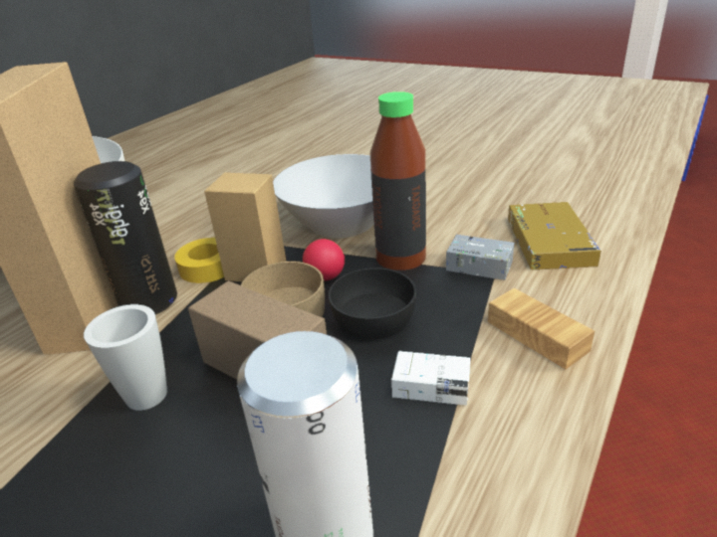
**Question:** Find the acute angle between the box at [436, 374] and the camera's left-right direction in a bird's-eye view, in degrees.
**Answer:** 12

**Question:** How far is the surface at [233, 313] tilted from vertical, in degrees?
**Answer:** 90

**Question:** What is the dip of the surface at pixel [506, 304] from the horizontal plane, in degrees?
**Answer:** 1

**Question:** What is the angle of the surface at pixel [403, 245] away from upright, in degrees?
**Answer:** 0

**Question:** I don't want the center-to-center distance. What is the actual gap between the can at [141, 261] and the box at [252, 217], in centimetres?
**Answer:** 4.6

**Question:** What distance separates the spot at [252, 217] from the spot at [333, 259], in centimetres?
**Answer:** 8.2

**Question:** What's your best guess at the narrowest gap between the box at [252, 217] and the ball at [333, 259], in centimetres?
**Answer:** 2.9

